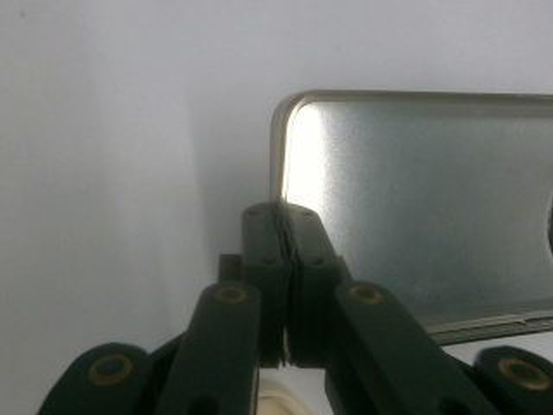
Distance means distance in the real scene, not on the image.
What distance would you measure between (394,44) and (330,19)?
32mm

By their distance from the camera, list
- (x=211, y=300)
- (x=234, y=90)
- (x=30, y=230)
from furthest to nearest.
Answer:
(x=234, y=90)
(x=30, y=230)
(x=211, y=300)

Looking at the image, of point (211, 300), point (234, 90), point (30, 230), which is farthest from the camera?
point (234, 90)

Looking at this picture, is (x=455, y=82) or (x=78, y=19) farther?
(x=455, y=82)

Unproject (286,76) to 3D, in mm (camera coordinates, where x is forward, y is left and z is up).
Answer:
(158, -4, 55)

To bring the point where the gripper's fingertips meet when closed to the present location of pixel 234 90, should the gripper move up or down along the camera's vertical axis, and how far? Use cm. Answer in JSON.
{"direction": "up", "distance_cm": 5.4}

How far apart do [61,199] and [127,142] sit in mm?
32

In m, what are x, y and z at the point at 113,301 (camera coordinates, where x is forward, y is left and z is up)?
(0.135, 0.061, -0.035)

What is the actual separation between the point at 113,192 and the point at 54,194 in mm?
21

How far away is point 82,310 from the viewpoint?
13.2cm

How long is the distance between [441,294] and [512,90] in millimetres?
110

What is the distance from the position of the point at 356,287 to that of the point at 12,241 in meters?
0.121

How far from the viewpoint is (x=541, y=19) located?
0.653ft

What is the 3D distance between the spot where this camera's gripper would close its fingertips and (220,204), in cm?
4.2

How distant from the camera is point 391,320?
0.065 m

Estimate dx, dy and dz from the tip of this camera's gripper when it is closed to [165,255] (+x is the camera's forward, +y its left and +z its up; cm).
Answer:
(2.8, 4.1, -1.2)

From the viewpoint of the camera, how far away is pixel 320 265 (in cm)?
7.7

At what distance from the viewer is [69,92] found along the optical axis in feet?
0.437

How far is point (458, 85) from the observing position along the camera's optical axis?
0.183 m

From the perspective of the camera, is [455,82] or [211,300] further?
[455,82]

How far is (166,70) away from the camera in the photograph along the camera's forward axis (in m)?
0.144

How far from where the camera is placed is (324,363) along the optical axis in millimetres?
80

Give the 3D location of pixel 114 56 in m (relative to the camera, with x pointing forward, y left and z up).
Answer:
(0.138, 0.062, 0.058)

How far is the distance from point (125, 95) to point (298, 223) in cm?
9.0

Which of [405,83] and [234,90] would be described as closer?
[234,90]

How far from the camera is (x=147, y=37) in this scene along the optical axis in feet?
0.467

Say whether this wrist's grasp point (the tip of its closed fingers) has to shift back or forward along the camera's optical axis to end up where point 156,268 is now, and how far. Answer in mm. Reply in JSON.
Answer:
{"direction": "forward", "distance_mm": 27}
